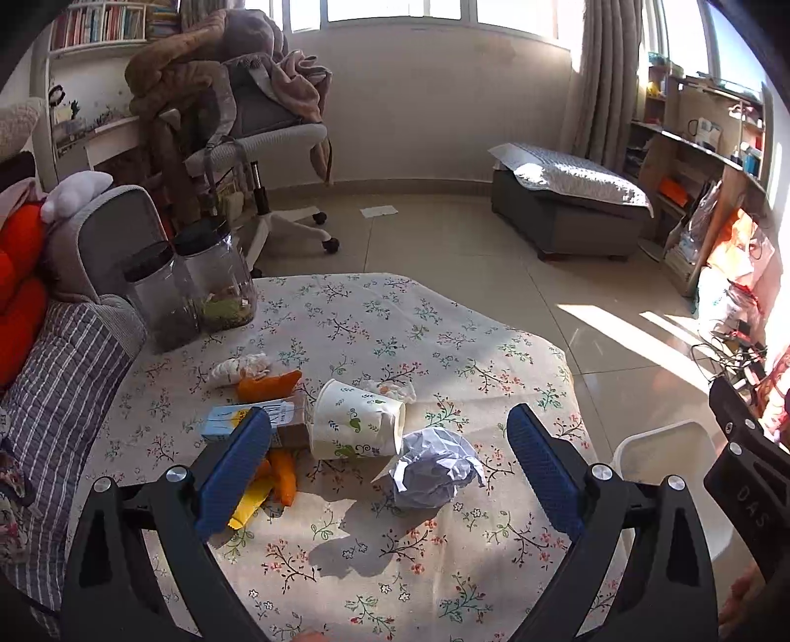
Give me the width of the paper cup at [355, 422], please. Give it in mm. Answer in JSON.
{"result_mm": 83}

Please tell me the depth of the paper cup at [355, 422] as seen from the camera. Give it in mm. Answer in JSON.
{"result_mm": 261}

